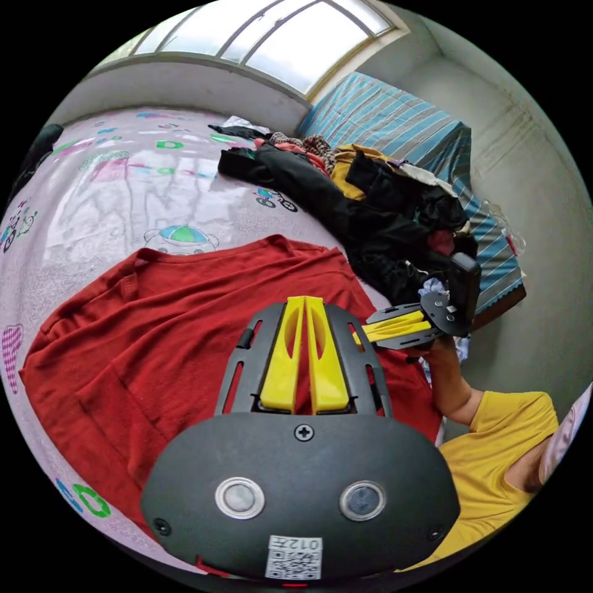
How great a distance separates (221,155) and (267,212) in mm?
255

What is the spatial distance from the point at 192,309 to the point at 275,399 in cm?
20.8

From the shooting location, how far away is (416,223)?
0.626 m

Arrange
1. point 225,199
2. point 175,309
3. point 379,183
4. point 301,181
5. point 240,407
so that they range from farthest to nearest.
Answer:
point 379,183 > point 301,181 > point 225,199 > point 175,309 > point 240,407

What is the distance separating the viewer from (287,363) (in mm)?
78

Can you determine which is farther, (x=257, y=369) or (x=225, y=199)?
(x=225, y=199)

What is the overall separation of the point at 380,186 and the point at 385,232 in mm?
245

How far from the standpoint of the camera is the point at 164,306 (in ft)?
0.629

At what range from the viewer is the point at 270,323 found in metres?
0.098

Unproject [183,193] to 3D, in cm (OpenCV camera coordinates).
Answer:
(-27.8, -26.1, 31.9)

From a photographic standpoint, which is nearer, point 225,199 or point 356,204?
point 225,199

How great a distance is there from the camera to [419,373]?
470 mm

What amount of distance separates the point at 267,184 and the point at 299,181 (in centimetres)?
11.9

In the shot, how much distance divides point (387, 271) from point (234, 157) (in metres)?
0.665

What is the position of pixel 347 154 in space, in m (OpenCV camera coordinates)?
(0.247, -0.730, 0.665)

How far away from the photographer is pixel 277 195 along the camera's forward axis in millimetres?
548

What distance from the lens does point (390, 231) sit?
0.638 metres

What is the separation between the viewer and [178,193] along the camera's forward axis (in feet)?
1.010

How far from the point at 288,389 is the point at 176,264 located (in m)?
0.271

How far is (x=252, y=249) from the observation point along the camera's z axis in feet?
1.137

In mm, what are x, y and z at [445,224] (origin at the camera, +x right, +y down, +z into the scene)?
(735, -381, 629)

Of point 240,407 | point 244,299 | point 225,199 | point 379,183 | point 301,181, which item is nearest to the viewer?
point 240,407

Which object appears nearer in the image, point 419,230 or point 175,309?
point 175,309
